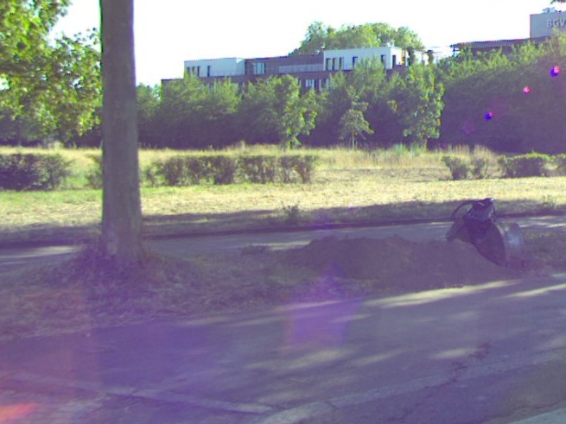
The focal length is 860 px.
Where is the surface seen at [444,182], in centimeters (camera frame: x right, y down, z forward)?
(428, -74, 2227)

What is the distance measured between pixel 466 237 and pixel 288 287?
10.3 feet

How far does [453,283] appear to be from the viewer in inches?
364

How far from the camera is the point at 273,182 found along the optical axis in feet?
68.3

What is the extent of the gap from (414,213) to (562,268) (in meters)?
5.49

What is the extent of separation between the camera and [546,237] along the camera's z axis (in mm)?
12303

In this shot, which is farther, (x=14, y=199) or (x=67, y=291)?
(x=14, y=199)

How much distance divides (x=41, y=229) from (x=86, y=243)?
3899mm

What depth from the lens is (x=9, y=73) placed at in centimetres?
1878

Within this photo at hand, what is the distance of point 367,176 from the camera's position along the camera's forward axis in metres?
23.2

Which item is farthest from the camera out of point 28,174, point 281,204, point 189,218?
point 28,174

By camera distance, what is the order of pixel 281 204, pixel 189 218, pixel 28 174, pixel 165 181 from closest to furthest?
pixel 189 218, pixel 281 204, pixel 28 174, pixel 165 181

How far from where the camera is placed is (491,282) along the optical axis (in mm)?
9366

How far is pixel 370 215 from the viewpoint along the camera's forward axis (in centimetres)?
1512

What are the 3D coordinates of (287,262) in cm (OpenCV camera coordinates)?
(8, 53, 968)

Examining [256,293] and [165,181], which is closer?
[256,293]

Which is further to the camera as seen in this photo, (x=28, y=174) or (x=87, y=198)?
(x=28, y=174)

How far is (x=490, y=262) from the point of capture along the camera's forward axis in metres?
10.1

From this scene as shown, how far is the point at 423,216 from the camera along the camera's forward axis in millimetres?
15656

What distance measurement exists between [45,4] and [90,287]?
594 cm

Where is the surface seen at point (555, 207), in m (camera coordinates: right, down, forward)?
(5.72, -0.07, 17.43)

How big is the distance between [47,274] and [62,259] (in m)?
0.34

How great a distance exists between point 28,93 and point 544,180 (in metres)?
14.1
